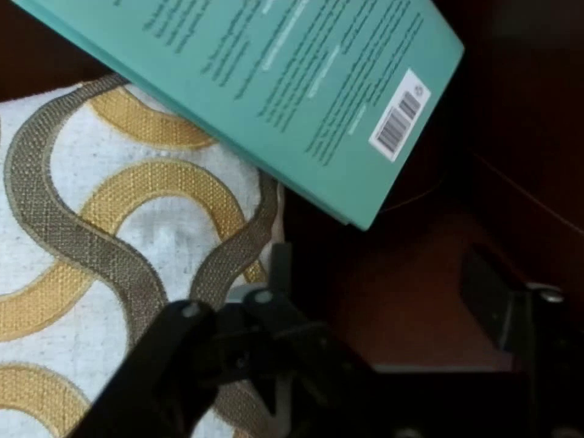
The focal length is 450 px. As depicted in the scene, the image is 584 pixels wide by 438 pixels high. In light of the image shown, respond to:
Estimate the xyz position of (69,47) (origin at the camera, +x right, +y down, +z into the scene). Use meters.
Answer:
(-0.135, -0.104, 0.272)

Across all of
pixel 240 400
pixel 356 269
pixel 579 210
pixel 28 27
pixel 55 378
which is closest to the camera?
pixel 55 378

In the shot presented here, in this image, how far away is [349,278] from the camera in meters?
0.428

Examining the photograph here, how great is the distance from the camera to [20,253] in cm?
20.8

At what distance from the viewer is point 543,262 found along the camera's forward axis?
380 mm

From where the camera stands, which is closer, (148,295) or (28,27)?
(148,295)

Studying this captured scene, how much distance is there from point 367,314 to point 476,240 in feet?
0.438

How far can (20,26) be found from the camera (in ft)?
0.870

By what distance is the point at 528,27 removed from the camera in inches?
10.92

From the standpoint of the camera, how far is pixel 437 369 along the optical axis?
0.364 metres

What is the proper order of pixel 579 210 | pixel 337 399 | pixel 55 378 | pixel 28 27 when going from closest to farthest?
pixel 337 399 → pixel 55 378 → pixel 28 27 → pixel 579 210

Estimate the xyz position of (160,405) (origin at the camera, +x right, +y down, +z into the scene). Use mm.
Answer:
(-25, 35, 85)

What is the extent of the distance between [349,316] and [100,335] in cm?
24.6

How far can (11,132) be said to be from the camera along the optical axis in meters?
0.223

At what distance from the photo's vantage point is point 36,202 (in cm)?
21.3

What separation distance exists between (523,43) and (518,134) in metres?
0.073

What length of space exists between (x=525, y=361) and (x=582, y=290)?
0.314 m

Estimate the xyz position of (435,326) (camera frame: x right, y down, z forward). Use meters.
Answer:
(0.124, 0.093, 0.385)

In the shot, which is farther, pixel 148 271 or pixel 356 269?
pixel 356 269

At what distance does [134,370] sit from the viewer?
0.094 m

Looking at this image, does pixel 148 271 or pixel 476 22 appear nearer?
pixel 148 271

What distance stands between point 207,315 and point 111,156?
142 millimetres

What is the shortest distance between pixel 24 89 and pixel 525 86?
1.068ft
